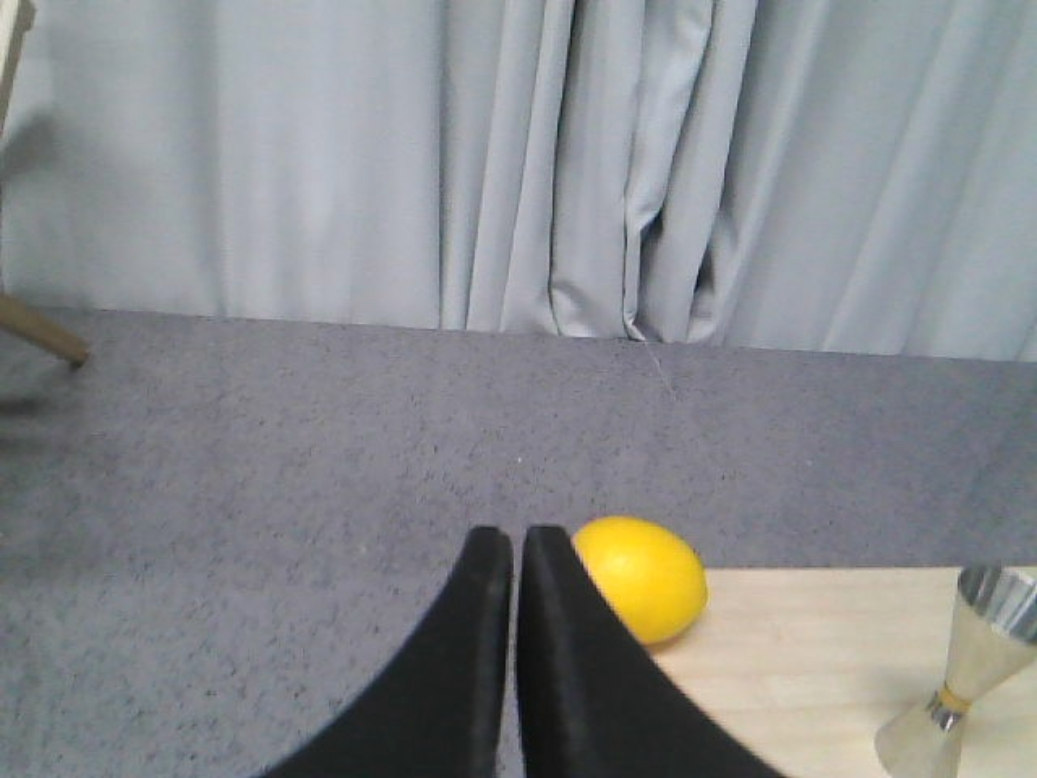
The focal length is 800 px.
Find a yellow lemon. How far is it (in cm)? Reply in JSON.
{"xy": [642, 568], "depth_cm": 42.6}
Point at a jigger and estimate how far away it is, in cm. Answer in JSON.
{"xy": [995, 603], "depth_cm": 38.0}
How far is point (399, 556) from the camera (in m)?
0.513
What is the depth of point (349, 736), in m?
0.066
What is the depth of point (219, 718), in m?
0.403
